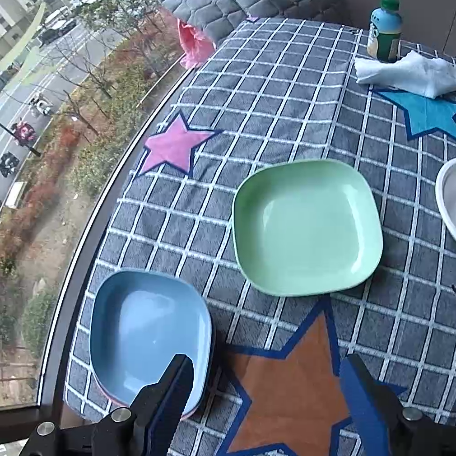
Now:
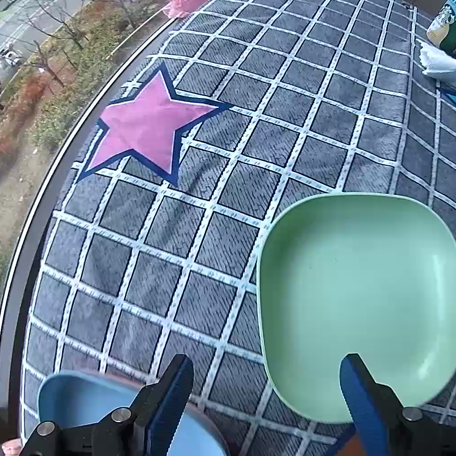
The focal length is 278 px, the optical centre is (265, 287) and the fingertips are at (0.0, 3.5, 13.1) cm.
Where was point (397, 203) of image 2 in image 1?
[319, 164]
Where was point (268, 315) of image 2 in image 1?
[243, 238]
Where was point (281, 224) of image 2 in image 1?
[248, 186]
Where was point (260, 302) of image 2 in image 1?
[236, 228]
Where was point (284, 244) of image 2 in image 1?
[252, 199]
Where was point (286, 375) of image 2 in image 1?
[256, 274]
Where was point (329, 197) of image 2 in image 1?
[274, 167]
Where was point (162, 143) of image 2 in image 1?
[183, 155]
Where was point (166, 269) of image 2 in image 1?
[186, 222]
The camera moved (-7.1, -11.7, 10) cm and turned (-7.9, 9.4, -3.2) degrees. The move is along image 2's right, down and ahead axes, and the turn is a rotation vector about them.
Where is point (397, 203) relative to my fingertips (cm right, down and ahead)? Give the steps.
Same point in image 1: (319, 164)
Lens distortion: large, but it mostly cancels out here
Corrected for the turn = (319, 164) rotated by (7.9, -9.4, 3.2) degrees = (283, 120)
Shift in x = 283 - 397 = -114 px
Pixels from centre = 283 - 265 = 18 px
Depth = (focal length · move right - pixels from centre · move ahead) / shift = (278 · (-7.1) - 18 · 10) / (-114) = (-1973.8 - 180) / (-114) = -2153.8 / (-114) = 18.9 cm
Right of the camera ≈ 10.0 cm
Down from the camera ≈ -6.4 cm
From the fingertips = (right, down, depth) - fingertips = (10.0, -6.4, 18.9) - (0.0, 3.5, 13.1) = (10.0, -9.9, 5.8) cm
Would the fingertips close on that exact spot? no
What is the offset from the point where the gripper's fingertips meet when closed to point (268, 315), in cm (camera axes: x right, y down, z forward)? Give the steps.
Same point in image 1: (243, 238)
Lens distortion: small
Corrected for the turn = (243, 238) rotated by (7.9, -9.4, 3.2) degrees = (198, 193)
Shift in y = 193 - 315 = -122 px
Pixels from centre = 193 - 287 = -94 px
Depth = (focal length · move down - pixels from centre · move ahead) / shift = (278 · (-11.7) - (-94) · 10) / (-122) = (-3252.6 - (-940)) / (-122) = -2312.6 / (-122) = 19.0 cm
Right of the camera = (x - centre x) · depth / focal length = (268 - 265) · 19.0 / 278 = 0.2 cm
Down from the camera = (y - centre y) · depth / focal length = (315 - 287) · 19.0 / 278 = 1.9 cm
From the fingertips = (right, down, depth) - fingertips = (0.2, 1.9, 19.0) - (0.0, 3.5, 13.1) = (0.2, -1.6, 5.9) cm
Would the fingertips close on that exact spot? no
